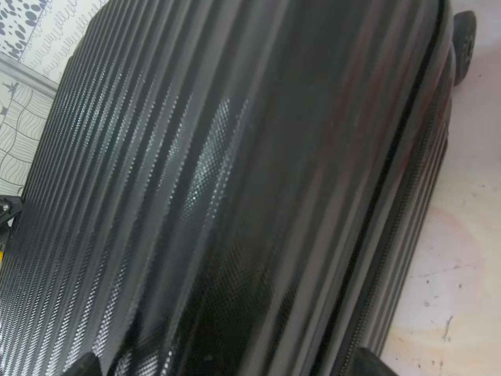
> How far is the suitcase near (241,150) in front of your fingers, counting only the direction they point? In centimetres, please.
Roughly 1.7 centimetres
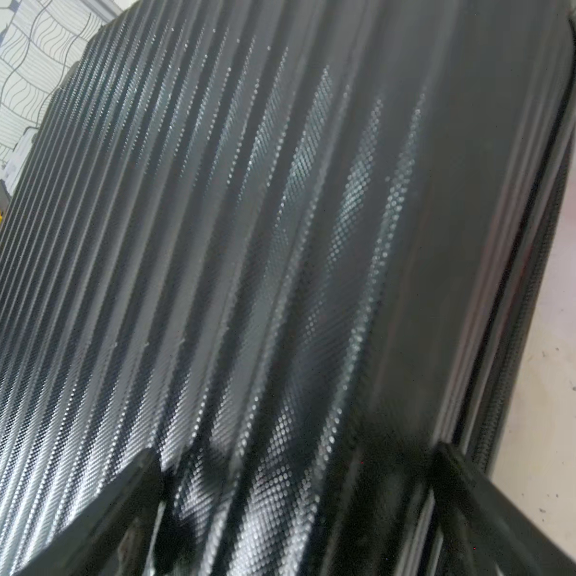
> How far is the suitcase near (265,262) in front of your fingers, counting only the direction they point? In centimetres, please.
Roughly 2.4 centimetres
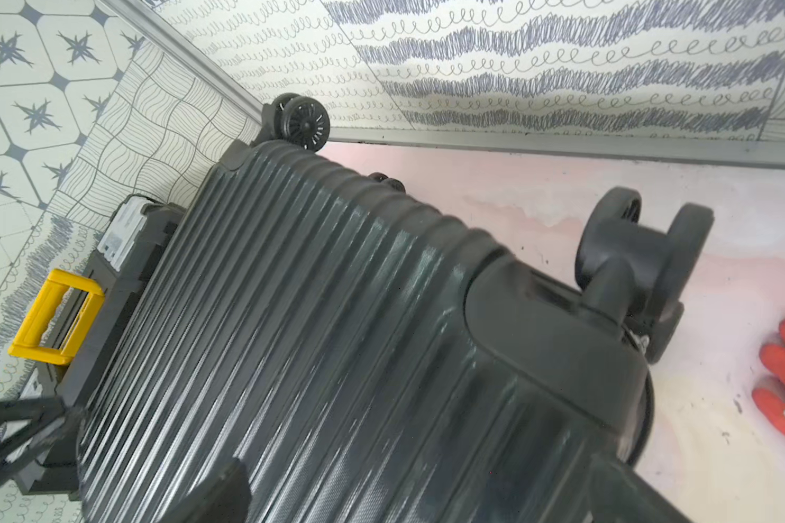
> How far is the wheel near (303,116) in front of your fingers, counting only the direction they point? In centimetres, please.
Roughly 32.0 centimetres
